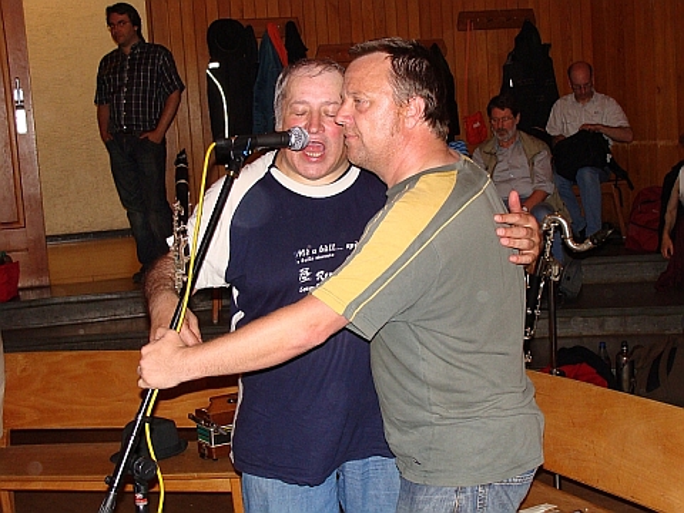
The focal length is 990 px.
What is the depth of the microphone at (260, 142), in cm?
201.4
